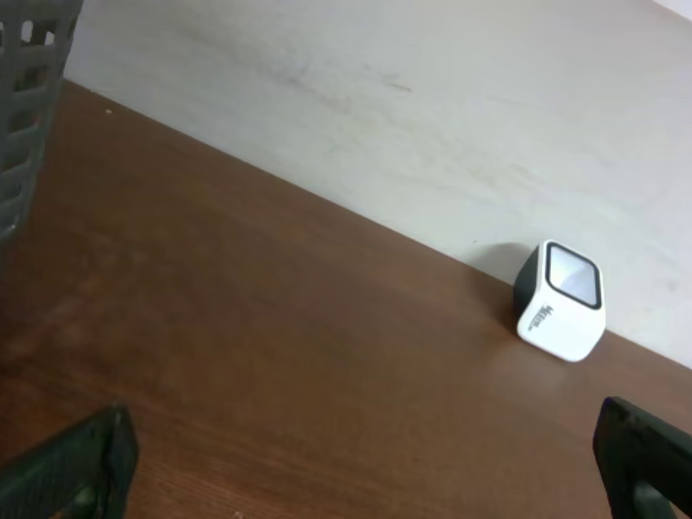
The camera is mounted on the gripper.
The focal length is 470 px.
The estimated depth of the point at (415, 215) from the camera is 25.1 inches.
In camera coordinates, the point at (261, 35) has a depth of 22.8 inches.
The distance from the camera to the point at (570, 388) is 18.9 inches.
